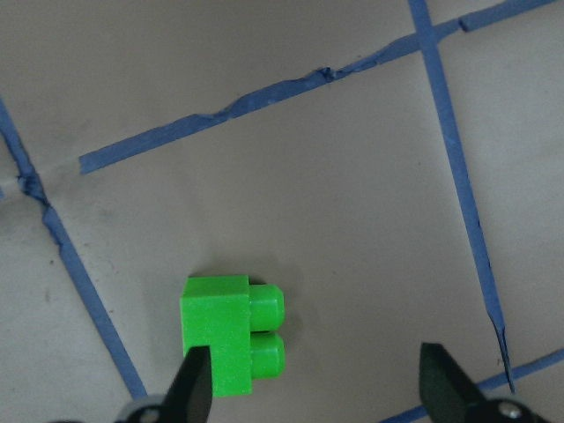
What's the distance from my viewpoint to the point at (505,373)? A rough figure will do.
About 289 millimetres.
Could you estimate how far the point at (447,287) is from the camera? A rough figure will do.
About 270 millimetres.
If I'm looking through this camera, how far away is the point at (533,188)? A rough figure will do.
About 261 millimetres.
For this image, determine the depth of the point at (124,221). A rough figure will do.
About 241 millimetres.
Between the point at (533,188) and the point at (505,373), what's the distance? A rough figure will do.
About 132 millimetres.
